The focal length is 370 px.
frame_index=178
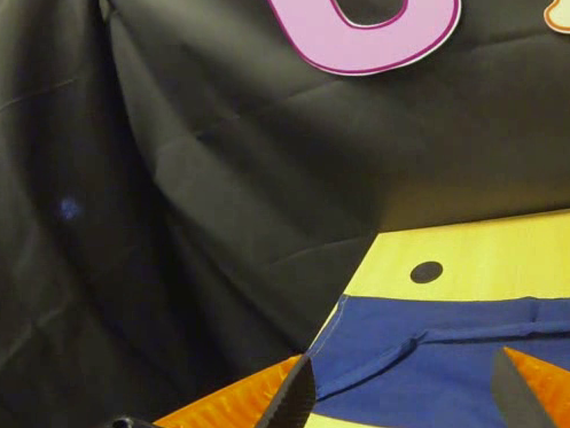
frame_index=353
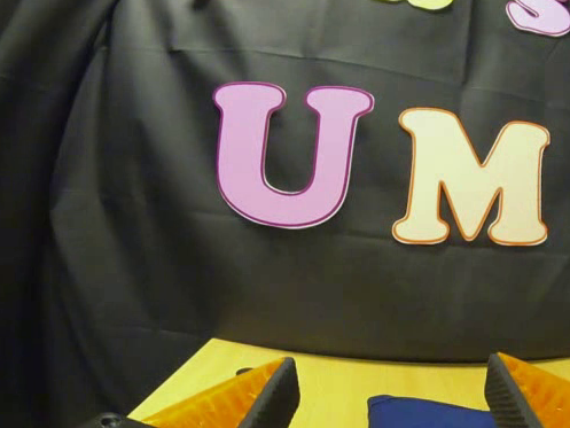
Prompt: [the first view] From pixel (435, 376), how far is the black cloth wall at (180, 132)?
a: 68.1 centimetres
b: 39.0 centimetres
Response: a

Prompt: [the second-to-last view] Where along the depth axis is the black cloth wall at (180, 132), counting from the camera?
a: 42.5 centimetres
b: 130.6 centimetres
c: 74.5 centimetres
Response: c

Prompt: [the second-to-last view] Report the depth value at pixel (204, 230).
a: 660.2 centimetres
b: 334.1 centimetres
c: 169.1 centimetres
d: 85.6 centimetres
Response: d

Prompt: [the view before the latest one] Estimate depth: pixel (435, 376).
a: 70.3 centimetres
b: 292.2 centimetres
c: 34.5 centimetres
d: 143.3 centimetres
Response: c

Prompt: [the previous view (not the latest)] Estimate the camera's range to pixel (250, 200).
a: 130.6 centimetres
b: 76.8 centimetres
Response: b

